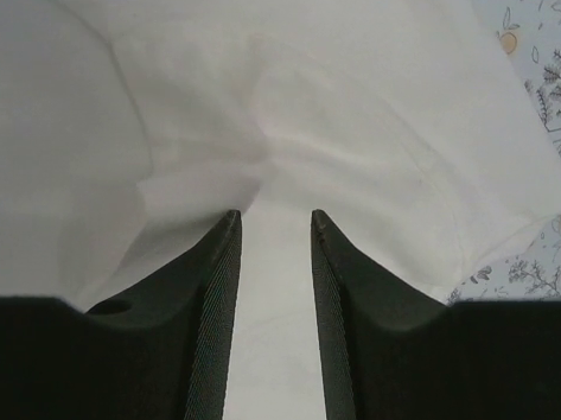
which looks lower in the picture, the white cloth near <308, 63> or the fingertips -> the fingertips
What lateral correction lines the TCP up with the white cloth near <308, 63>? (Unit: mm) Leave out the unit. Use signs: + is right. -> +13
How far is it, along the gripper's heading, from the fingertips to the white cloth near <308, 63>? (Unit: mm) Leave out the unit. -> 64
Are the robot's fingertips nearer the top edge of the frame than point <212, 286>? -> yes
